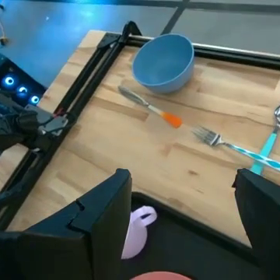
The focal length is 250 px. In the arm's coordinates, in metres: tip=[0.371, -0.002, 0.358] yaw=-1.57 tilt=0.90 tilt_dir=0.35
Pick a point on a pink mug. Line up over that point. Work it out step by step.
Pink mug: pixel (139, 226)
Where the gripper would land: (263, 244)
Gap right in the image ≈ -0.188 m
Gap up in the image ≈ 0.029 m
Image right, in the arm's axes = (cos(yaw), sin(yaw)) = (cos(-1.57), sin(-1.57)) = (0.001, -1.000)
Image up, in the arm's axes = (-sin(yaw), cos(yaw)) = (1.000, 0.001)
Move = gap right × image right + gap up × image up = -0.188 × (0.001, -1.000) + 0.029 × (1.000, 0.001) = (0.029, 0.188) m
Goal = tip + move = (0.371, -0.002) + (0.029, 0.188) = (0.400, 0.186) m
Length of the move = √(0.029² + 0.188²) = 0.190 m
Lined up before moving (within 0.02 m)? 0.190 ≥ 0.02, so no
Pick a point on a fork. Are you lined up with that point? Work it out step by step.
Fork: pixel (229, 144)
Where the gripper would land: (263, 244)
Gap right in the image ≈ -0.033 m
Gap up in the image ≈ 0.184 m
Image right, in the arm's axes = (cos(yaw), sin(yaw)) = (cos(-1.57), sin(-1.57)) = (0.001, -1.000)
Image up, in the arm's axes = (-sin(yaw), cos(yaw)) = (1.000, 0.001)
Move = gap right × image right + gap up × image up = -0.033 × (0.001, -1.000) + 0.184 × (1.000, 0.001) = (0.184, 0.033) m
Goal = tip + move = (0.371, -0.002) + (0.184, 0.033) = (0.555, 0.031) m
Length of the move = √(0.184² + 0.033²) = 0.187 m
Lined up (within 0.02 m)? 0.187 ≥ 0.02, so no
